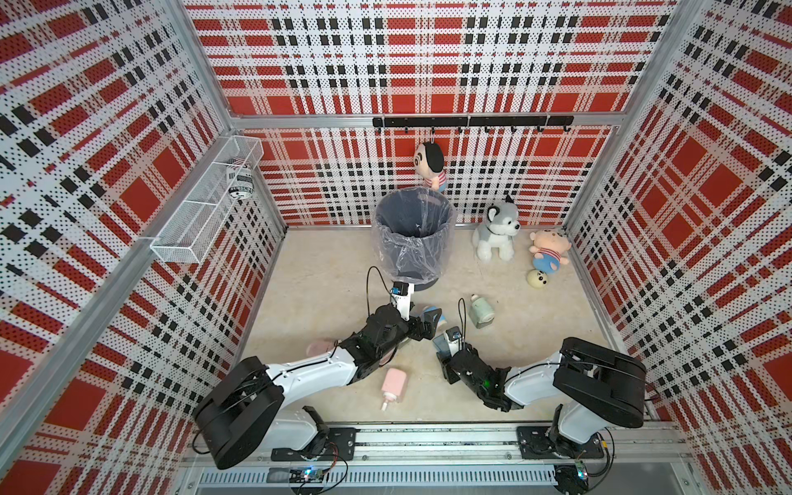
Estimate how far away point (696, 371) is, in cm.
72.3
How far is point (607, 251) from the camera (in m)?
1.042
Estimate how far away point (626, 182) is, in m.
0.948
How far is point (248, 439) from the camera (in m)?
0.406
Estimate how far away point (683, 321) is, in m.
0.757
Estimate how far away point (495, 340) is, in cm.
92.8
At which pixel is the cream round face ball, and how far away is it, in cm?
(538, 279), 103.3 cm
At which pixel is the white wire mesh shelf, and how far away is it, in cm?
(224, 185), 77.1 cm
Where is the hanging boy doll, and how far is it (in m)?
(434, 174), 0.948 m
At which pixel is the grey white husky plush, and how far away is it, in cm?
(498, 232), 102.6 cm
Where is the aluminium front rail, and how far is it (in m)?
(432, 460), 0.734 m
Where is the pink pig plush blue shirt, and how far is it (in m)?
(549, 247), 1.084 m
